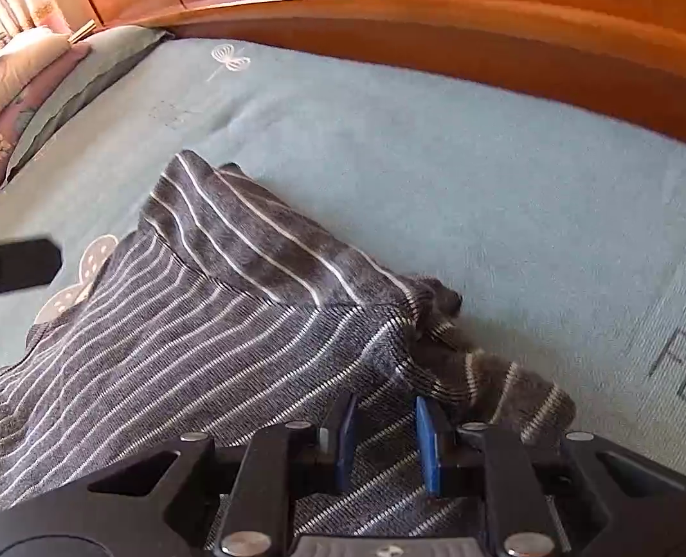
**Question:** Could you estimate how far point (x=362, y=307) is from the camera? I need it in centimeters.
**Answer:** 16.4 cm

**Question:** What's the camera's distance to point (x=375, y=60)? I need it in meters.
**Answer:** 0.387 m

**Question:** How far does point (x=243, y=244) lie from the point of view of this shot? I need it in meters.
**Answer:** 0.229 m

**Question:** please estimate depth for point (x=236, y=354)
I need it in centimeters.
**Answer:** 19.4 cm

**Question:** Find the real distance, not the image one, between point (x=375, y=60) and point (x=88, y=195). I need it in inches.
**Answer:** 12.8 in

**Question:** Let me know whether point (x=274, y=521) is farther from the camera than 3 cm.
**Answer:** yes

